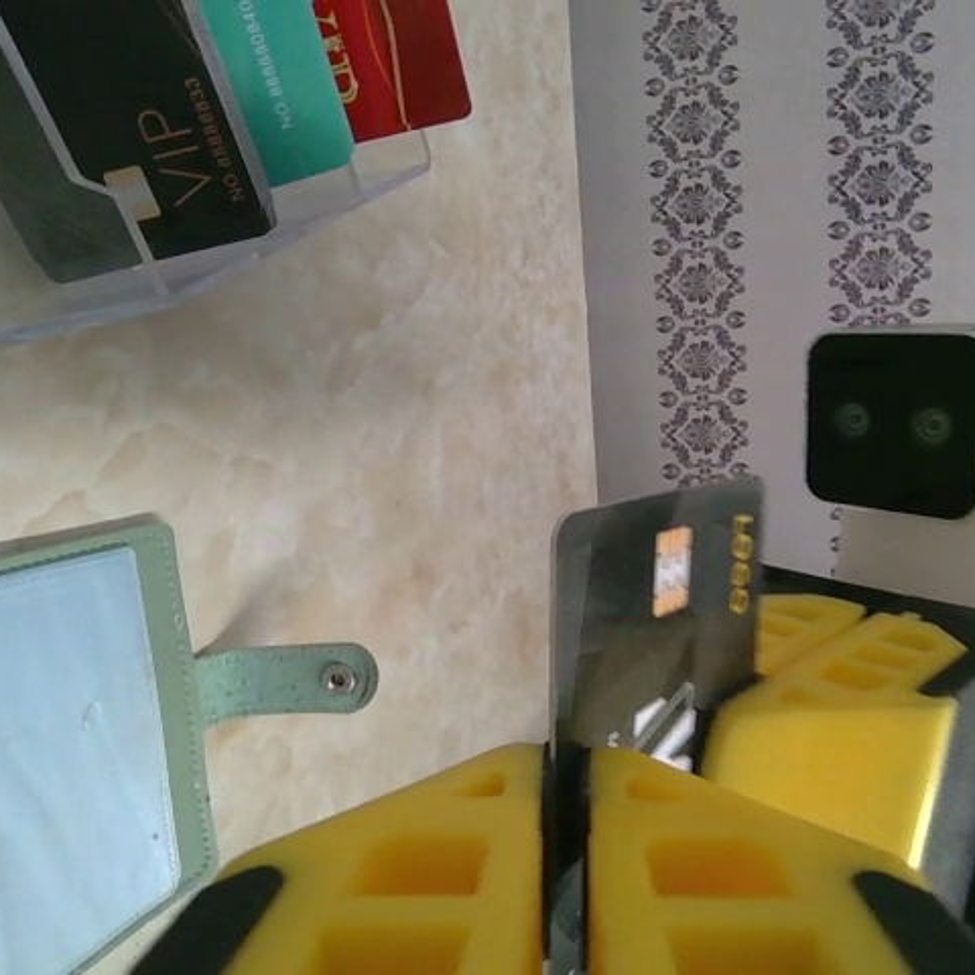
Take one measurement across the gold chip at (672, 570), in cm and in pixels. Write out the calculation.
True size ≈ 1.1 cm
Opposite edges: (670, 613), (674, 529)
Size in the image = √((674 − 670)² + (613 − 529)²) = 84 px
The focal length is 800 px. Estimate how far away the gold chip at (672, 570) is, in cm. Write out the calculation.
Depth = focal length × true size / size in the image = 800 × 1.1 / 84 = 10.5 cm
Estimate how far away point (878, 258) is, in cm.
57.6
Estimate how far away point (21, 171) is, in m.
0.17
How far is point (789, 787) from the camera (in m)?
0.12
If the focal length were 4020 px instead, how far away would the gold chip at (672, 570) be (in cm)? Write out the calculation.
Depth = focal length × true size / size in the image = 4020 × 1.1 / 84 = 52.6 cm
